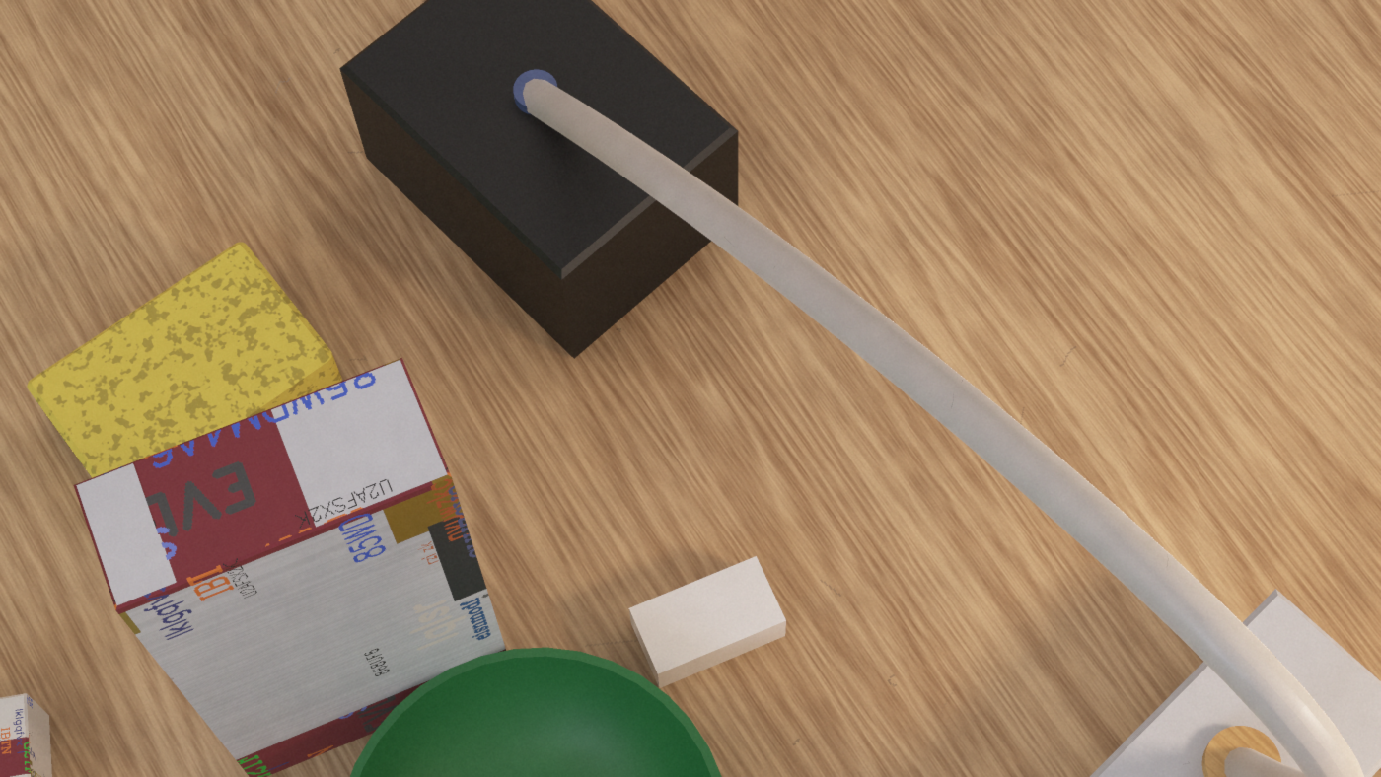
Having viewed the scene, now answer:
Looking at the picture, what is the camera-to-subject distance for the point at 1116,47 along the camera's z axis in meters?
0.846

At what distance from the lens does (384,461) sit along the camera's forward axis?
58.9 cm

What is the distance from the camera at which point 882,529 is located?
0.770m

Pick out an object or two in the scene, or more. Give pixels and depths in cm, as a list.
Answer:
- box (297, 567): 59.8 cm
- block (707, 621): 74.0 cm

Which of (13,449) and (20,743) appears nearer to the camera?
(20,743)

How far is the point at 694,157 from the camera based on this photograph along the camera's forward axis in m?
0.755

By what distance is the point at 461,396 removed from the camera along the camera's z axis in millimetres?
793

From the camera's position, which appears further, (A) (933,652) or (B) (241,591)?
(A) (933,652)

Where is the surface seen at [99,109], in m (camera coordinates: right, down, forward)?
(-0.222, -0.105, 0.844)

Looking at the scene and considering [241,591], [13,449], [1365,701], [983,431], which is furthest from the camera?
[13,449]

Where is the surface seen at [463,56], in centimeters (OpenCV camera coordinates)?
(-7.8, -11.4, 77.3)

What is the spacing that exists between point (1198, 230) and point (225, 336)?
1.144 feet

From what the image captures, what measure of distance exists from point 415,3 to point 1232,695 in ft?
1.317

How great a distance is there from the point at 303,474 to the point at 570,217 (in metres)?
0.188

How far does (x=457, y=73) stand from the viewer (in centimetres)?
77.0

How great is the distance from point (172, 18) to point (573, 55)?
0.183m

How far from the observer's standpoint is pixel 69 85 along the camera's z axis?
0.849 m

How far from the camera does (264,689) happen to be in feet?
2.189
